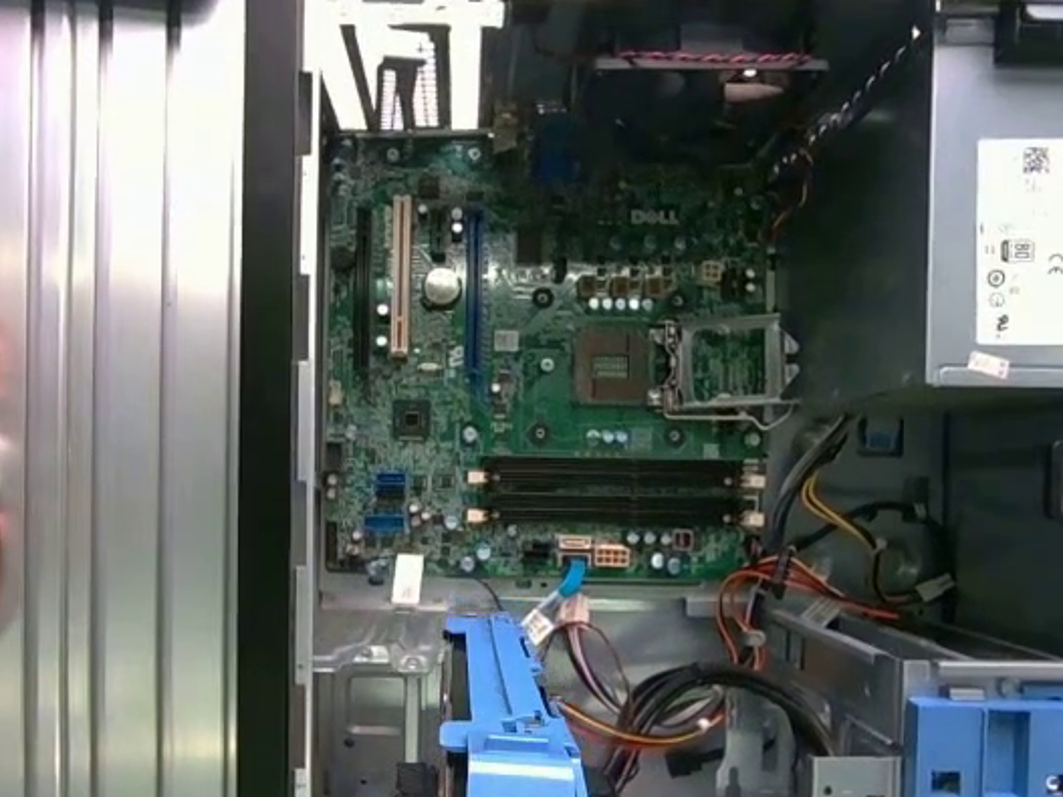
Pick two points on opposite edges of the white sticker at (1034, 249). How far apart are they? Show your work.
True size ≈ 7.7 cm
Edges: (1034, 140), (1034, 344)
Size in pixels = 344 - 140 = 204 px
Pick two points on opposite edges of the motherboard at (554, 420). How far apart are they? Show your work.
True size ≈ 22.0 cm
Edges: (551, 575), (559, 178)
Size in pixels = √((559 - 551)² + (575 - 178)²) = 397 px
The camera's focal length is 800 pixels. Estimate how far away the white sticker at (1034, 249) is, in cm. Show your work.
Depth = focal length · true size / size in pixels = 800 · 7.7 / 204 = 30.2 cm
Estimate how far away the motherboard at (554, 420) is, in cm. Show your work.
Depth = focal length · true size / size in pixels = 800 · 22.0 / 397 = 44.3 cm
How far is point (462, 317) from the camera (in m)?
0.443
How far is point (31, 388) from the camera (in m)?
0.463
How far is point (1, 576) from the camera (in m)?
0.465
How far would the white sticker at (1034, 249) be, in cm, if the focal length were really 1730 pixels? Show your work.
Depth = focal length · true size / size in pixels = 1730 · 7.7 / 204 = 65.3 cm
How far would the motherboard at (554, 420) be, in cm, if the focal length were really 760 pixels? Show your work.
Depth = focal length · true size / size in pixels = 760 · 22.0 / 397 = 42.1 cm
